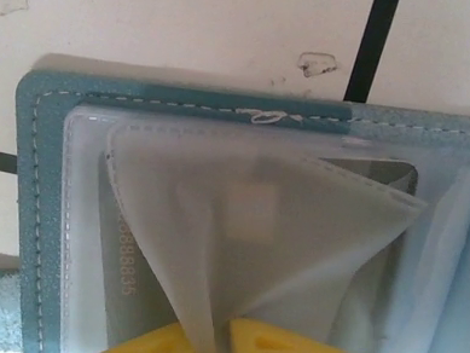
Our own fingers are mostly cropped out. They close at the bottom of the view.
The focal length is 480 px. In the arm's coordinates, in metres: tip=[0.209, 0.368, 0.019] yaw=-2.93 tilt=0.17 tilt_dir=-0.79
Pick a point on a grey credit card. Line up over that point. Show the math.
Grey credit card: at (123, 279)
Where the gripper would land: (215, 345)
Gap right in the picture: about -0.017 m
Gap up in the picture: about 0.014 m
Picture right, in the arm's axes = (cos(yaw), sin(yaw)) = (cos(-2.93), sin(-2.93)) = (-0.978, -0.210)
Picture up, in the arm's axes = (-sin(yaw), cos(yaw)) = (0.210, -0.978)
Move = gap right * picture right + gap up * picture up = -0.017 * (-0.978, -0.210) + 0.014 * (0.210, -0.978) = (0.020, -0.010) m
Target = tip + move = (0.209, 0.368) + (0.020, -0.010) = (0.229, 0.358) m
Length of the move = sqrt(0.020^2 + (-0.010)^2) = 0.022 m
Lined up before the move (within 0.02 m)? 0.022 >= 0.02, so no
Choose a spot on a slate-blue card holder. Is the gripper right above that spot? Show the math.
Slate-blue card holder: at (41, 237)
Where the gripper would land: (215, 345)
Gap right in the picture: about -0.033 m
Gap up in the picture: about 0.021 m
Picture right, in the arm's axes = (cos(yaw), sin(yaw)) = (cos(-2.93), sin(-2.93)) = (-0.978, -0.210)
Picture up, in the arm's axes = (-sin(yaw), cos(yaw)) = (0.210, -0.978)
Move = gap right * picture right + gap up * picture up = -0.033 * (-0.978, -0.210) + 0.021 * (0.210, -0.978) = (0.037, -0.014) m
Target = tip + move = (0.209, 0.368) + (0.037, -0.014) = (0.246, 0.354) m
Length of the move = sqrt(0.037^2 + (-0.014)^2) = 0.040 m
Lined up (within 0.02 m)? 0.040 >= 0.02, so no
